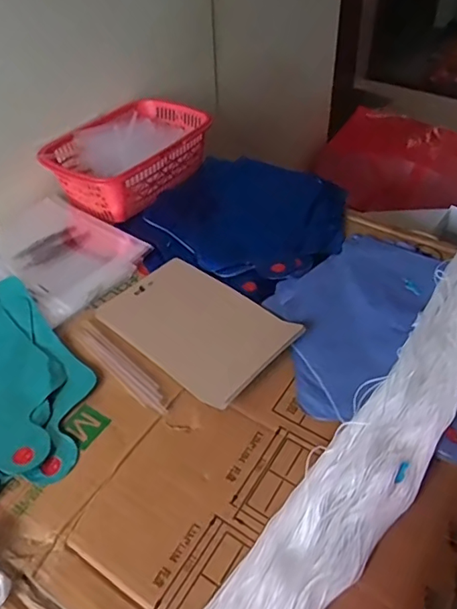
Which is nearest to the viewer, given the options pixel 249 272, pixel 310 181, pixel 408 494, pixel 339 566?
pixel 339 566

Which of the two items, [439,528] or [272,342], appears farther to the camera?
[272,342]

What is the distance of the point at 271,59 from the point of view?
4.829 ft

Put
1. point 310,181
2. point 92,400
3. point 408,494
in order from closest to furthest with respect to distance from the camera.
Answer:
point 408,494
point 92,400
point 310,181

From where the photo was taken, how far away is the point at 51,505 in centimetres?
39.9

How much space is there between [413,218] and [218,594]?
680mm

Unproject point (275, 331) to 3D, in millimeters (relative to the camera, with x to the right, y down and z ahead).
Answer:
(46, 26, 506)

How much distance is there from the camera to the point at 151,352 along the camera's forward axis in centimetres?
50.0

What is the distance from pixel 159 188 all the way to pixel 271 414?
368mm

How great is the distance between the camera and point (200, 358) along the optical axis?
49.2 cm

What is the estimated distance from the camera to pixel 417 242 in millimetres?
628

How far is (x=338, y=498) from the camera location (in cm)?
38.9

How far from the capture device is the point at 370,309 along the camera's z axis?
0.53 metres

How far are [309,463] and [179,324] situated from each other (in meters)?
0.18

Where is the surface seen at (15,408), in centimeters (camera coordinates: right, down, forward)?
(-18.4, 8.9, 45.2)

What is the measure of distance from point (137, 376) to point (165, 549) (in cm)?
15.5

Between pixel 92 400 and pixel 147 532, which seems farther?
pixel 92 400

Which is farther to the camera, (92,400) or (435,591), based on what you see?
(92,400)

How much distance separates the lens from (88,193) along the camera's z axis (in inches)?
25.13

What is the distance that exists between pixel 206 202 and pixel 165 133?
11.6 centimetres

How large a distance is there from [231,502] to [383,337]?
0.717 ft

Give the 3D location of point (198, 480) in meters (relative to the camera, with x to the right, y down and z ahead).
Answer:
(-0.023, 0.137, 0.411)

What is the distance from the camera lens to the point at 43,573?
0.37 metres
